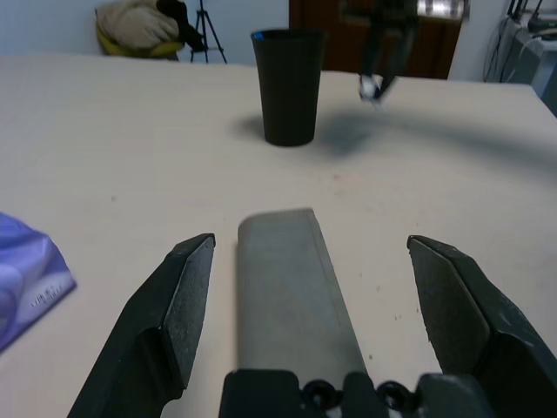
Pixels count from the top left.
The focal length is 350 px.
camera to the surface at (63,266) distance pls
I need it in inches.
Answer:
Roughly 8.2 inches.
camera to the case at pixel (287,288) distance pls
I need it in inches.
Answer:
Roughly 7.3 inches.
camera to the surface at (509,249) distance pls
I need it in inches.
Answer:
Roughly 9.7 inches.
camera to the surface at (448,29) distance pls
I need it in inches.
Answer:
Roughly 68.5 inches.
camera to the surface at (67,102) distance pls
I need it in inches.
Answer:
Roughly 21.7 inches.
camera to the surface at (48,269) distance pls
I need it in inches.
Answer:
Roughly 7.8 inches.
